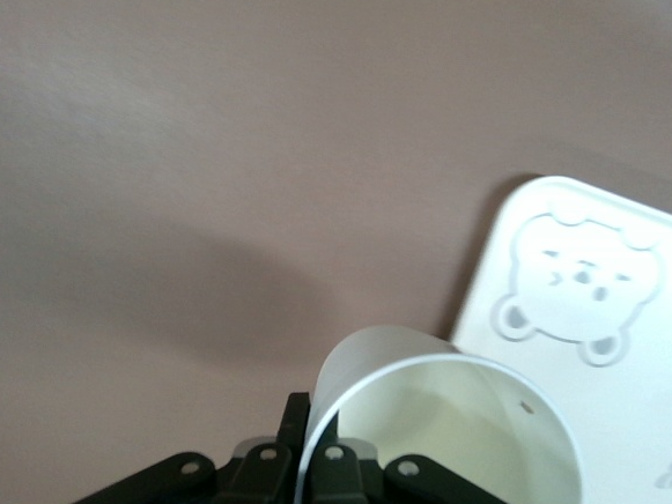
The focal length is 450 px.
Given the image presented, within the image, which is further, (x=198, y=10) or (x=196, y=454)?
(x=198, y=10)

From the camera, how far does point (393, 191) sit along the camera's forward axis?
0.878 ft

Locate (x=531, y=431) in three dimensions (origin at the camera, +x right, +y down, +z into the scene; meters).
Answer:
(0.067, 0.061, 0.149)

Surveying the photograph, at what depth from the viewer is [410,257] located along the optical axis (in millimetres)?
273

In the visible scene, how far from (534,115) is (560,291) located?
0.110 metres

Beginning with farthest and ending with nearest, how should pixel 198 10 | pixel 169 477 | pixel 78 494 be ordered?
pixel 78 494 → pixel 198 10 → pixel 169 477

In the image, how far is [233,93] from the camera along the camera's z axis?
0.256 metres

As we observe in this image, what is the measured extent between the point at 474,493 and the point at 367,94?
0.714 feet

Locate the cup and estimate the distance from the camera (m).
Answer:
(453,436), 0.182 m

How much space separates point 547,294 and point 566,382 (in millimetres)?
61

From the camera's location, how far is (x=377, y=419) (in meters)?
0.193

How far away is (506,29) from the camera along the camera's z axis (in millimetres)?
260

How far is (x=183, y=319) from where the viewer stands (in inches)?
10.61

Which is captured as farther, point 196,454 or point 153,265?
point 153,265

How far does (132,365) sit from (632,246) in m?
0.318

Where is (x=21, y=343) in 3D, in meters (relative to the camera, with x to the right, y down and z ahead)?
(-0.188, 0.055, 0.266)

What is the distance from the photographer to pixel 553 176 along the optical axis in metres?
0.272

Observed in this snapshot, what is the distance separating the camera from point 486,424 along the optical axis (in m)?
0.172
